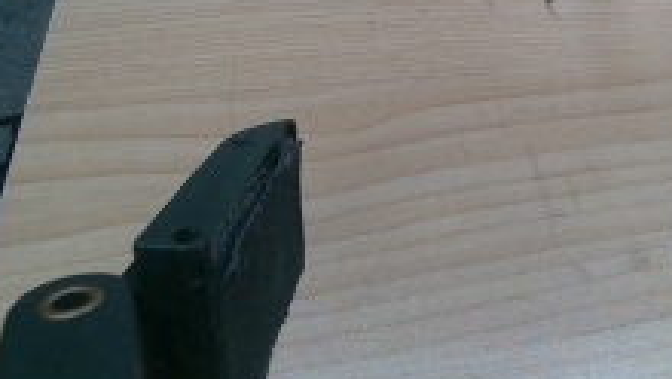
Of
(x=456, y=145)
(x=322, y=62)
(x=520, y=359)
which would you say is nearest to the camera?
(x=520, y=359)

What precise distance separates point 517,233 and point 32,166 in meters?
0.135

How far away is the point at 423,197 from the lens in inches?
7.16

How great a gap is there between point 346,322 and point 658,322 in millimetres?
77

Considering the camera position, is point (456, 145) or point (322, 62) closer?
point (456, 145)

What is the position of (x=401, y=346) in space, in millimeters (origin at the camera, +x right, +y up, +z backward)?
(16, -37, -161)

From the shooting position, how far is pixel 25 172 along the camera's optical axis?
0.195m

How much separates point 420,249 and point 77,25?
0.137m

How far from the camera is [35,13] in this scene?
1.077m

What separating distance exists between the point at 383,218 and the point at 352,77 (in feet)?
0.168

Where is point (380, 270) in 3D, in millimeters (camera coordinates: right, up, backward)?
(12, -20, -172)

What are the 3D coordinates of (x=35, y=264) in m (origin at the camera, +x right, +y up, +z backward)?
(-0.074, -0.018, -0.179)

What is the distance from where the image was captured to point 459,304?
0.541ft

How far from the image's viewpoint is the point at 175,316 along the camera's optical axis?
74mm

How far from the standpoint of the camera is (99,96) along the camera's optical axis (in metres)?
0.209

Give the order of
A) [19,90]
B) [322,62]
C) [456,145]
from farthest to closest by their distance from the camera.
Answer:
[19,90], [322,62], [456,145]

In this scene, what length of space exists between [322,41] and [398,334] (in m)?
0.101

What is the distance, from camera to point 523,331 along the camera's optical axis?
160 millimetres

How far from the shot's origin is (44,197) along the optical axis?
190 mm

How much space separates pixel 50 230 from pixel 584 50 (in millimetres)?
166

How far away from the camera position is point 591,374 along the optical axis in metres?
0.153

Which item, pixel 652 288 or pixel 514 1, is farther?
pixel 514 1

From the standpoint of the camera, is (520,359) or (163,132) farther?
(163,132)
